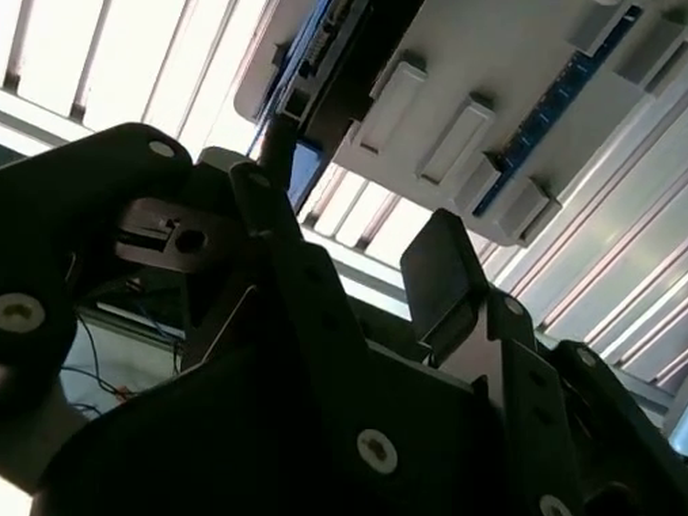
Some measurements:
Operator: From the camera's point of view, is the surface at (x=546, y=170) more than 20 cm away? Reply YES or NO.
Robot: YES
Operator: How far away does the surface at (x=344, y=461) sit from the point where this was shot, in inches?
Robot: That's 2.5 in.
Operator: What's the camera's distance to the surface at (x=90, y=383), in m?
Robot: I'd say 1.388 m.
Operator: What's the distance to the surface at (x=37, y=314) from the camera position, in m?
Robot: It's roughly 0.064 m from the lens.
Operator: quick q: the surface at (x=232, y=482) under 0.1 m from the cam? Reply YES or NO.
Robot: YES
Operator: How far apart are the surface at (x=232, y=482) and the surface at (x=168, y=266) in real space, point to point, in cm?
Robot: Close to 5.2 cm.
